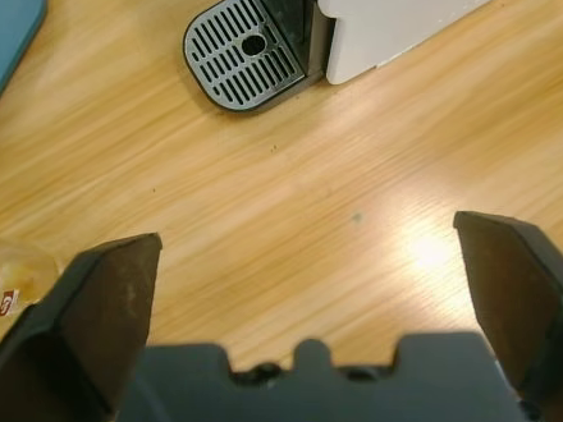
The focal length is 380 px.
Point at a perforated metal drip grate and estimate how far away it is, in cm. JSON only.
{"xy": [241, 58], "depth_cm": 29.8}
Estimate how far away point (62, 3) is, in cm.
31.3
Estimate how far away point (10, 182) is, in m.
0.312
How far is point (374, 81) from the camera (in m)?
0.328
